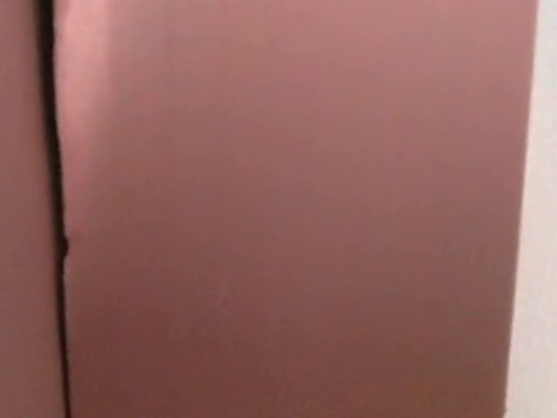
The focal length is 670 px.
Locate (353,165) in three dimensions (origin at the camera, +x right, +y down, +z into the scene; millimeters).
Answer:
(7, -4, 59)

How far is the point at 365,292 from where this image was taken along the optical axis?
60 millimetres

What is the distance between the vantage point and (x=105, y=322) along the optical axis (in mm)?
57

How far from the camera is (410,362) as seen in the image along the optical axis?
0.061m

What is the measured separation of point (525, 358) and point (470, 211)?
151 millimetres

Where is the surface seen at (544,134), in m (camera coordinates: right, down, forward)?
(0.083, -0.023, 0.210)

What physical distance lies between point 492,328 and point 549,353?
0.475 ft

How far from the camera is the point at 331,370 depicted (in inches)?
2.37

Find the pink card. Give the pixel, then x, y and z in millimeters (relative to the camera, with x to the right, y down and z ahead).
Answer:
[297, 244], at (2, 3, 59)

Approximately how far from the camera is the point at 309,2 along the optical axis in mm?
57

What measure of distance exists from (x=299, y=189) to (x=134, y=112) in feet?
0.050

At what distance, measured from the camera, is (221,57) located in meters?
0.056

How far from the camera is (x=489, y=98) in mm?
61

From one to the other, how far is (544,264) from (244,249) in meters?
0.164

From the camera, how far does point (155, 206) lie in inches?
2.23
